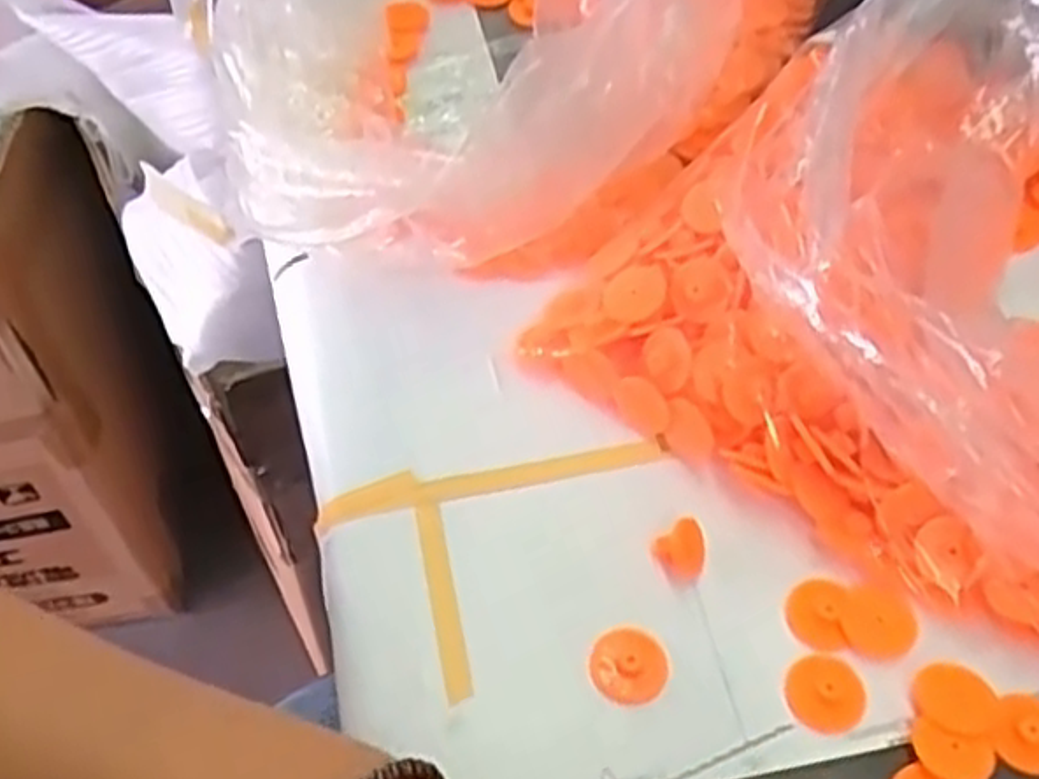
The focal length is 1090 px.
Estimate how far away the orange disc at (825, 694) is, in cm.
31.4
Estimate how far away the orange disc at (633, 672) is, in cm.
32.3
